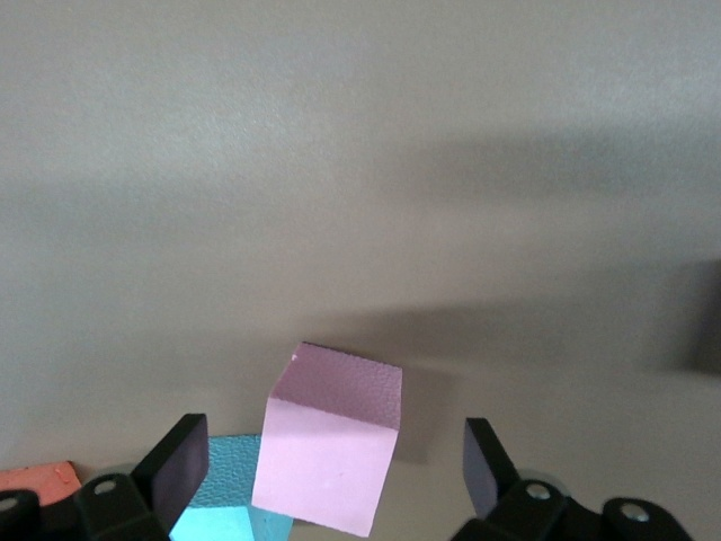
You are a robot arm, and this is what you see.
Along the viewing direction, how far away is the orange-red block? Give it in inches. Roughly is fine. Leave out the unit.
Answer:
11
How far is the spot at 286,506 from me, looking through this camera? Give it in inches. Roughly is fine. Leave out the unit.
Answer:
8
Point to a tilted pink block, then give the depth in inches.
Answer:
332,451, 8 inches
